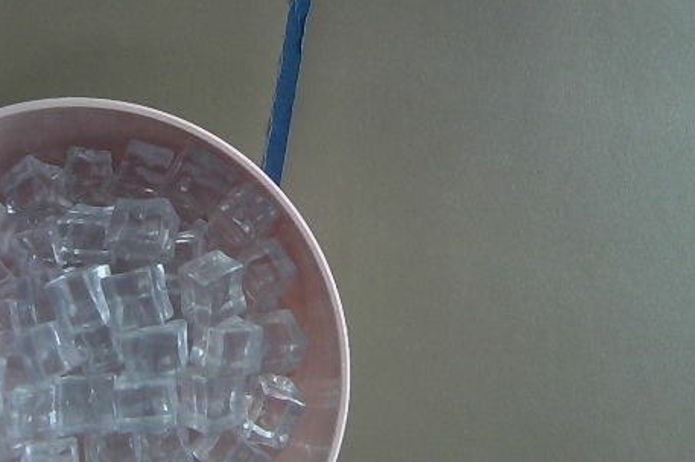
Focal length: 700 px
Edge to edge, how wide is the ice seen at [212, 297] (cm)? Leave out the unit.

2.6

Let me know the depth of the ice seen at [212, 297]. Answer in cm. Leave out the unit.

29.4

